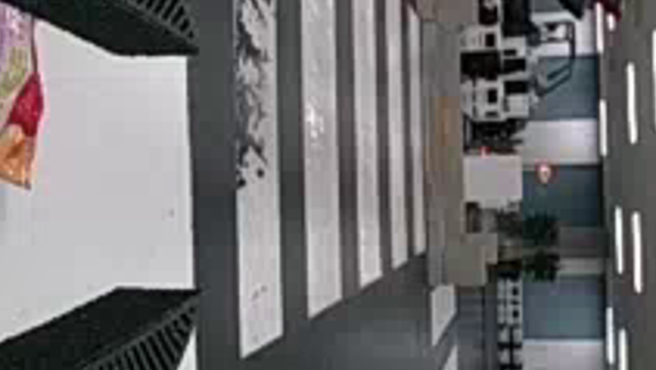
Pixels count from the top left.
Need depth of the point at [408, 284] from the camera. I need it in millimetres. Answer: 5512 mm
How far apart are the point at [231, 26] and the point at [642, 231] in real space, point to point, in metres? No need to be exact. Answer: 8.46 m
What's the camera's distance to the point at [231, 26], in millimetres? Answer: 2511 mm
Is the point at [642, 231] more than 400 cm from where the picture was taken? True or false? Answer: true
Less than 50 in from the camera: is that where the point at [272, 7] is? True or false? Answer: false
